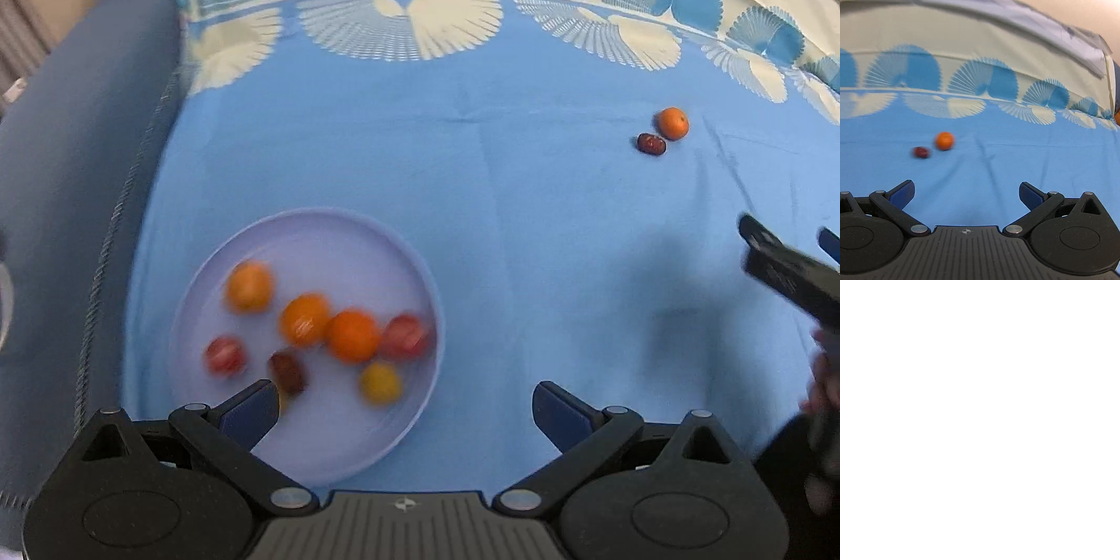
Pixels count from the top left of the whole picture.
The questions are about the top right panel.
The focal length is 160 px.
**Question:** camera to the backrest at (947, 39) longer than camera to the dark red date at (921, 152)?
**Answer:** Yes

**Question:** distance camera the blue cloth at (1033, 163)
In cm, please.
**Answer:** 33 cm

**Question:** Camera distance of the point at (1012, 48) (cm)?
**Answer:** 54 cm

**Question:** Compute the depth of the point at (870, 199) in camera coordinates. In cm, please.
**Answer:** 7 cm

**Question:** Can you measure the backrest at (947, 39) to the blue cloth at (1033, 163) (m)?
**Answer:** 0.48 m

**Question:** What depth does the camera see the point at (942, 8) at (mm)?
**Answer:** 409 mm

